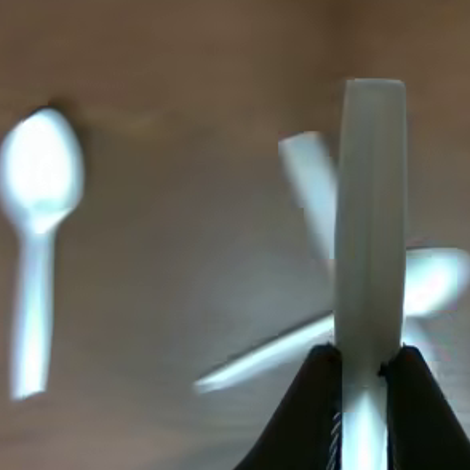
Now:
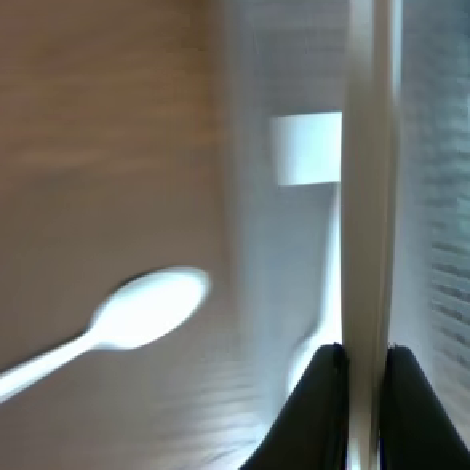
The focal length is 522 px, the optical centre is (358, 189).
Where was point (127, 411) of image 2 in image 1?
hidden
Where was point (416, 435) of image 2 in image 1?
on the gripper
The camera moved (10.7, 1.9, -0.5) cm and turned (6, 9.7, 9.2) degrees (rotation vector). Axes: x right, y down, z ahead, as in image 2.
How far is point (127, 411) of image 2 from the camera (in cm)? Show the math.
In image 1: hidden, so can't triangulate
Depth by eye ≈ 30.8 cm
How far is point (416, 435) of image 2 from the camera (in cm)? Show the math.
In image 1: it moves with the camera, so can't triangulate
Depth by eye ≈ 6.1 cm
